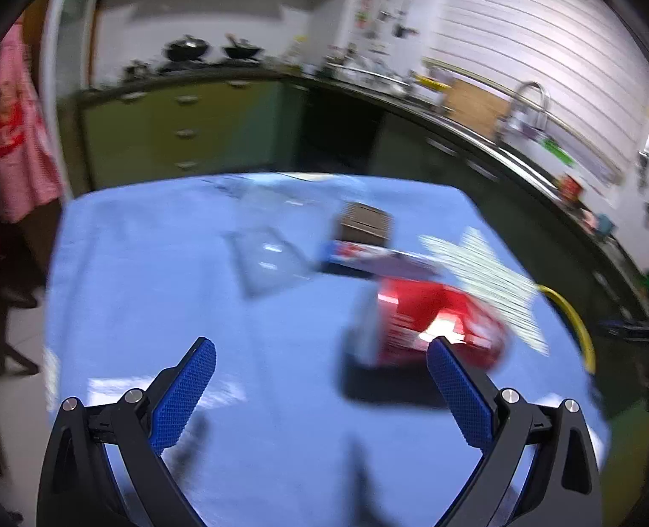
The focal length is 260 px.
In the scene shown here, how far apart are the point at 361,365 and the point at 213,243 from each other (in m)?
0.171

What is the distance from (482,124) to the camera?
3.449ft

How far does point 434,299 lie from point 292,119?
1651 millimetres

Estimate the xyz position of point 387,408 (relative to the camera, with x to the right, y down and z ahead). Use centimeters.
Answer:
(4.4, 10.0, 15.7)

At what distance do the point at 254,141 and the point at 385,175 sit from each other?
1002 millimetres

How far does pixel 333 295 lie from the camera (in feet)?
0.725

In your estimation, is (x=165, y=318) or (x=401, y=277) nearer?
(x=165, y=318)

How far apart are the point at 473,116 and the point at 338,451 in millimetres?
1535

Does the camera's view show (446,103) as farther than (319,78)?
No

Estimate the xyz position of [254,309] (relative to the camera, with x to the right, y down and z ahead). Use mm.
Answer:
(-54, 35, 194)

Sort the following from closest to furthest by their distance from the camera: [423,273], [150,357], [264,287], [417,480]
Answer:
[417,480]
[150,357]
[264,287]
[423,273]

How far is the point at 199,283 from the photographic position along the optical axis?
0.198m

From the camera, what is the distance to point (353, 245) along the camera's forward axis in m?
0.247

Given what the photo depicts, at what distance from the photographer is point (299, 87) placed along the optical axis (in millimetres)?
1321

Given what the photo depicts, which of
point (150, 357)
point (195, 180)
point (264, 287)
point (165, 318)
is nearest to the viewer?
point (150, 357)

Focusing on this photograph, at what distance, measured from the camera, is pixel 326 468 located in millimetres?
121

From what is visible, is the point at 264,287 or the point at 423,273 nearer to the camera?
the point at 264,287

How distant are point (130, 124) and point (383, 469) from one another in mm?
1666

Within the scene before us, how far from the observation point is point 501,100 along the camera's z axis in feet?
3.145

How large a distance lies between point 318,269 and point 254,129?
1.654 m

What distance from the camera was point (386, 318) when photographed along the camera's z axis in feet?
0.457

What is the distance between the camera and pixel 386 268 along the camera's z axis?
24.6cm

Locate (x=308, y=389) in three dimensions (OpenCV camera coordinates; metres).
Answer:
(-0.010, 0.083, 0.158)
